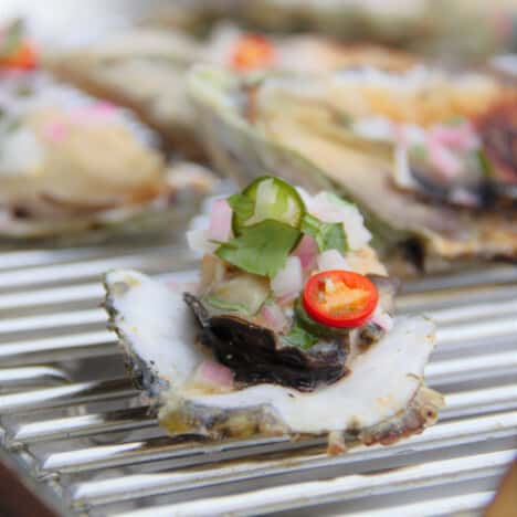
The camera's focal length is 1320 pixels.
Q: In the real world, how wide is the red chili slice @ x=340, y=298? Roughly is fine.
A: 14 mm
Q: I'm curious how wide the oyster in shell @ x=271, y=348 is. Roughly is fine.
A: 59 mm
